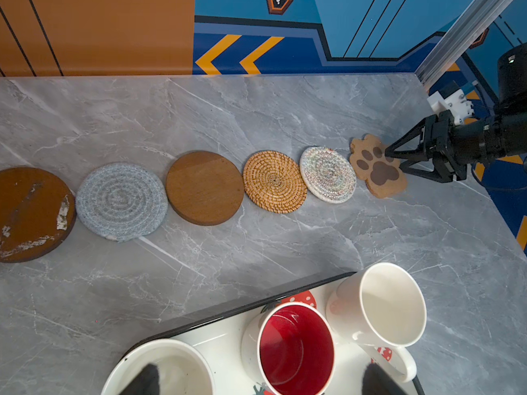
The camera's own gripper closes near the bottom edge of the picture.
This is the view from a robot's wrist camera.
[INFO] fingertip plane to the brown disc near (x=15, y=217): 22.1 centimeters
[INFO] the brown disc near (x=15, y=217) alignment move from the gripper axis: left: 27.6 centimeters, down: 4.1 centimeters
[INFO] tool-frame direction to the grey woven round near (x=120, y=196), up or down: down
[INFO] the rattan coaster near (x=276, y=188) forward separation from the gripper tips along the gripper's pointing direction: 34.2 centimeters
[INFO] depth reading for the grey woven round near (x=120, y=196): 35.2 centimeters
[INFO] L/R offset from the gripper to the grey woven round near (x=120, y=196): left: 18.0 centimeters
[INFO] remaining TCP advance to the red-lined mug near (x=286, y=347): 17.5 centimeters
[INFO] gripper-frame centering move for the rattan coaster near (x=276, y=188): right: 2.6 centimeters, down: 5.3 centimeters
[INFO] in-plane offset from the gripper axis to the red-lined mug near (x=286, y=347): right: 3.3 centimeters, down: 18.7 centimeters
